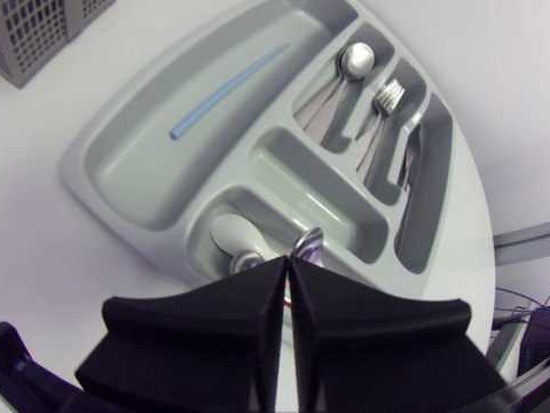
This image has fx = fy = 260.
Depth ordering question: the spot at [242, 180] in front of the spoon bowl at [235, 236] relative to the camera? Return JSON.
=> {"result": true}
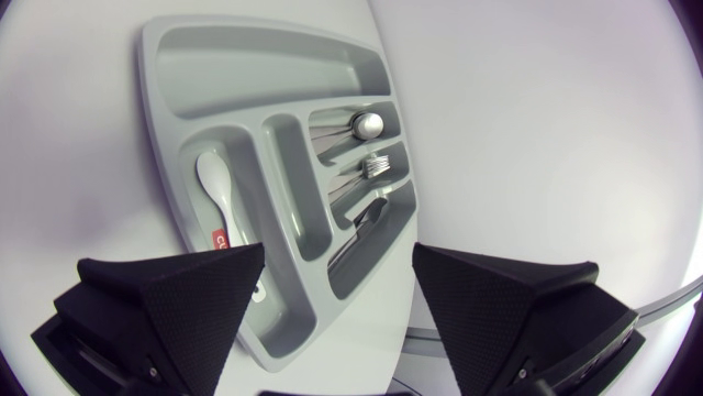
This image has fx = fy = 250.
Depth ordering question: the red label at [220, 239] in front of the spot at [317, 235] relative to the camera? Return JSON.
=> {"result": true}
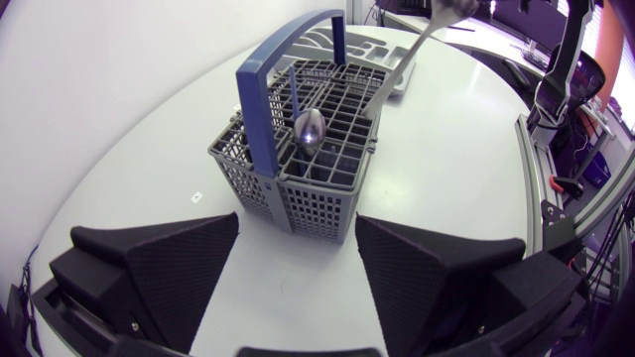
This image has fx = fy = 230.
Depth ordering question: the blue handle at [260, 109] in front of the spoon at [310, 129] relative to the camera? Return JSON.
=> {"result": true}
